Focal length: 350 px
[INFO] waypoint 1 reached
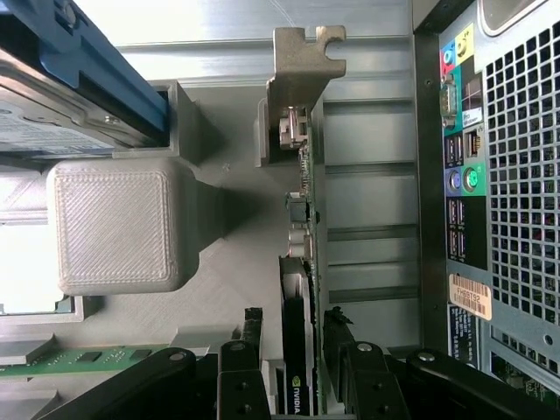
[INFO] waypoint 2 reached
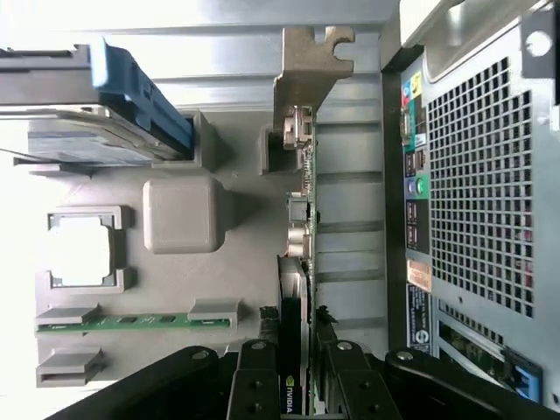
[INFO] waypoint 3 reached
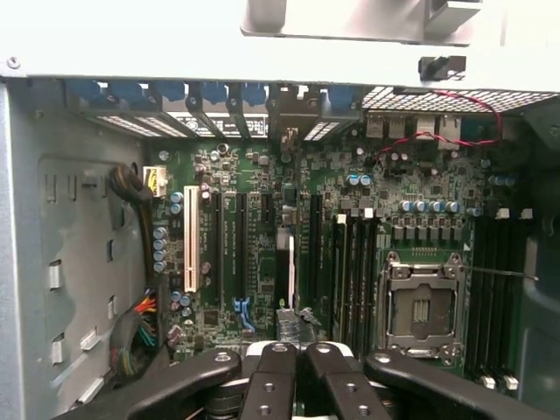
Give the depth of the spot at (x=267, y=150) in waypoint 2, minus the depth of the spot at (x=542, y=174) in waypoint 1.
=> 10.1 cm
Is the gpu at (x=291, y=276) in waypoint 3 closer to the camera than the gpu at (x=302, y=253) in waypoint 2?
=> no
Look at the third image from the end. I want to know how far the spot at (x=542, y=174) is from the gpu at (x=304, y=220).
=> 9.4 cm
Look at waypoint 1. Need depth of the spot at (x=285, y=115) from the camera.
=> 14.3 cm
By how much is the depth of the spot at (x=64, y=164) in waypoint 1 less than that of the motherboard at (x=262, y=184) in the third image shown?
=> 21.6 cm
